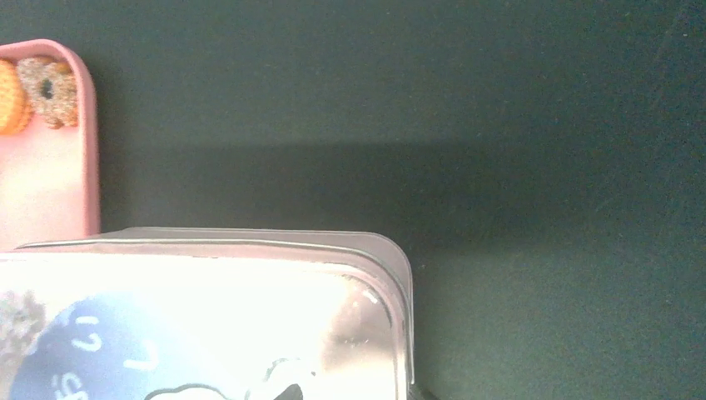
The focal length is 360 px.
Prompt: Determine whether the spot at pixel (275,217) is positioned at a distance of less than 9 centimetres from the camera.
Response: No

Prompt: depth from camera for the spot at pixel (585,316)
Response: About 14.4 centimetres

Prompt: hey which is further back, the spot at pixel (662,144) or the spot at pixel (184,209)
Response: The spot at pixel (184,209)

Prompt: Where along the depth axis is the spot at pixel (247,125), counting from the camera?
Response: About 18.6 centimetres

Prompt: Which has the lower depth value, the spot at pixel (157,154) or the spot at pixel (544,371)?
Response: The spot at pixel (544,371)

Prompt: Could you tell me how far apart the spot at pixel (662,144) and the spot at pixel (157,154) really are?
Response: About 23.7 centimetres

